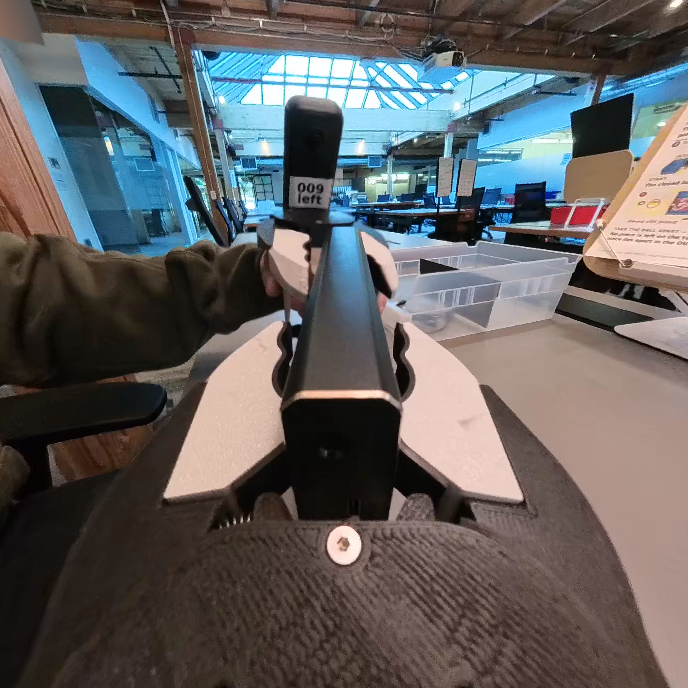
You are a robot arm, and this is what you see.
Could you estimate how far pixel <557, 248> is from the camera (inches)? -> ~71.6 in
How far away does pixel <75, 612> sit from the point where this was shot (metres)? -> ~0.045 m
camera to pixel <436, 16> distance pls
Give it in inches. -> ~156.0 in
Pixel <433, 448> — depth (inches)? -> ~2.8 in
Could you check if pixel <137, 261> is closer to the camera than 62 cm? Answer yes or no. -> yes
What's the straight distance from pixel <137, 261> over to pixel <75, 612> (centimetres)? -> ~30.2 cm
